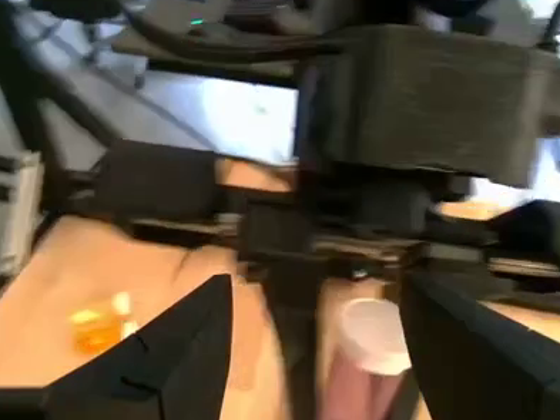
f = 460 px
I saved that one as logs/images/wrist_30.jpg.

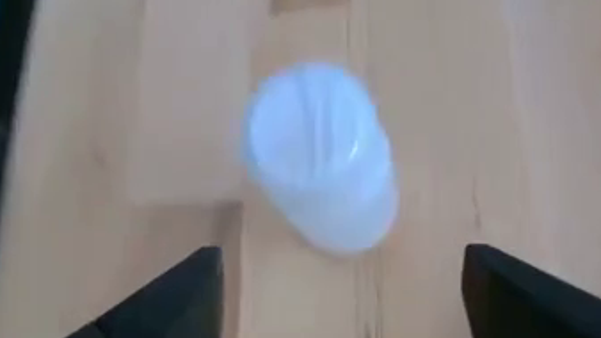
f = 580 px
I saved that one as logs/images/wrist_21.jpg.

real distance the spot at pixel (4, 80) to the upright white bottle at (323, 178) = 163 millimeters
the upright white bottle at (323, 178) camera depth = 122 millimeters
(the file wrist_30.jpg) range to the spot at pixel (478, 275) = 161 millimeters
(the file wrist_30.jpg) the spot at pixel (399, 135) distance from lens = 135 millimeters
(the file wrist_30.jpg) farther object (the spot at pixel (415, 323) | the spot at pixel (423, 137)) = The spot at pixel (423, 137)
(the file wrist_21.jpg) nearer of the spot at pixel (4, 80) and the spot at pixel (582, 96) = The spot at pixel (582, 96)
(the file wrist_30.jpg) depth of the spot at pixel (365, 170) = 146 millimeters
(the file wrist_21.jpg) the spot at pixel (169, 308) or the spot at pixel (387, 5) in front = The spot at pixel (169, 308)
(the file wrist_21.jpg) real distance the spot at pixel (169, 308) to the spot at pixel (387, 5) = 150 millimeters
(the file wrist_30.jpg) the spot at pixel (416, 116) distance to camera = 135 millimeters
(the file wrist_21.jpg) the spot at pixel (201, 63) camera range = 208 millimeters
